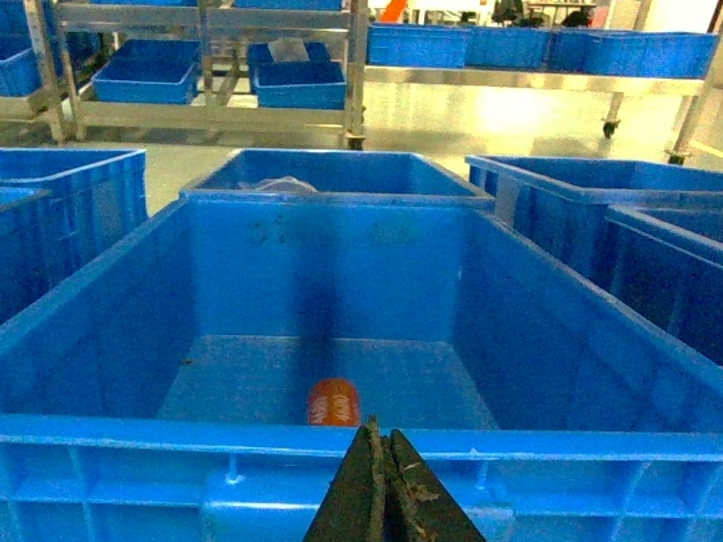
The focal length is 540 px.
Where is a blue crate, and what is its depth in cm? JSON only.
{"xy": [115, 443], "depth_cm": 17.0}
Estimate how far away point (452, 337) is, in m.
0.593
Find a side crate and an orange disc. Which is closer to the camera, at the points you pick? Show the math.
Side crate: at (554, 199), depth ≈ 65.9 cm
Orange disc: at (332, 402), depth ≈ 44.1 cm
Comparison: 44.1 < 65.9
Closer: orange disc
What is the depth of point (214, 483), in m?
0.178
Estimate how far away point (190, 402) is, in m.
0.499
